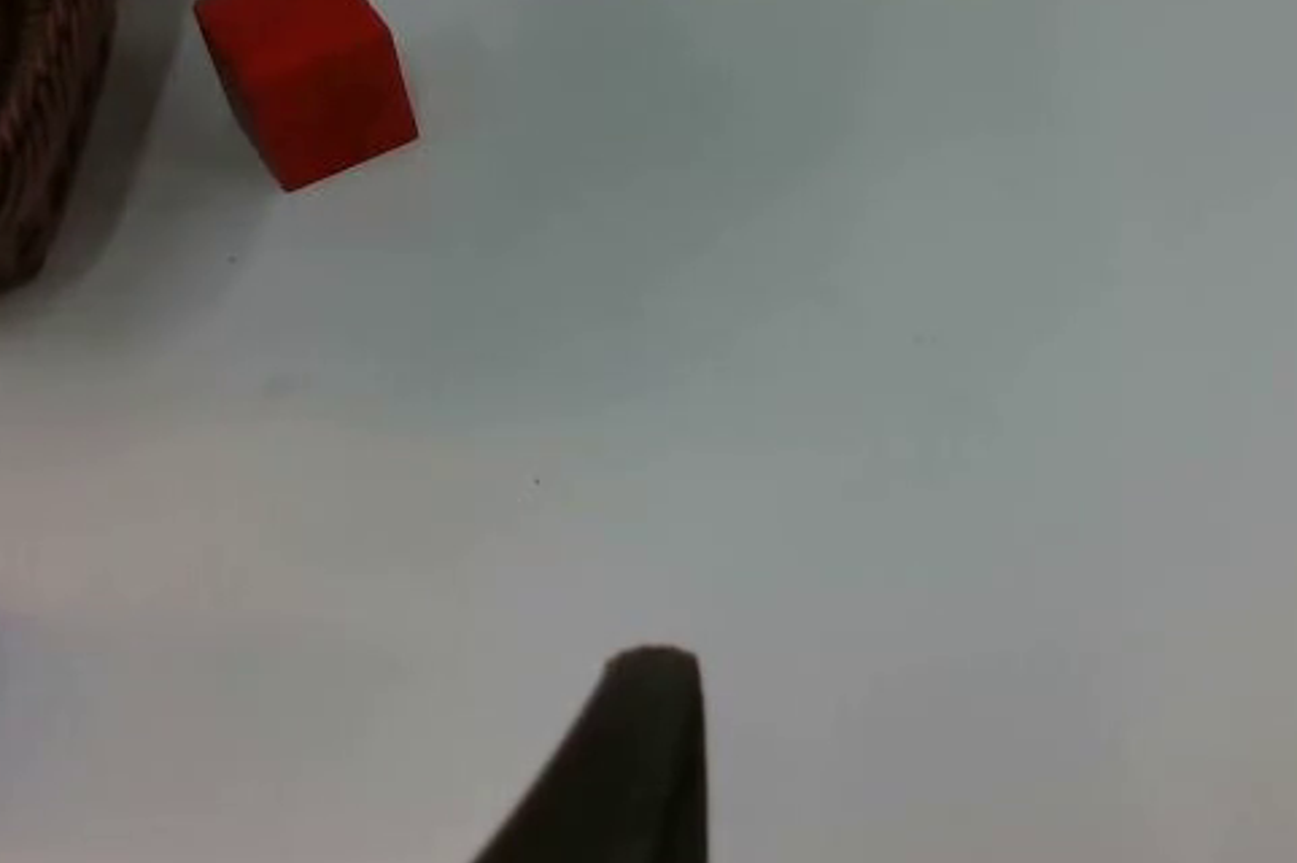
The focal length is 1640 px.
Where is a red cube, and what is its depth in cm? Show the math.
Pixel: (308, 71)
Edges: (231, 101), (392, 34)
Size in pixels = sqrt((392 - 231)**2 + (101 - 34)**2) = 174 px
True size ~ 5.8 cm
Depth = focal length * true size / size in pixels = 1640 * 5.8 / 174 = 54.7 cm
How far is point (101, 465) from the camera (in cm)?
48.0
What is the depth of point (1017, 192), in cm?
53.7
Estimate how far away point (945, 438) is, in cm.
47.6
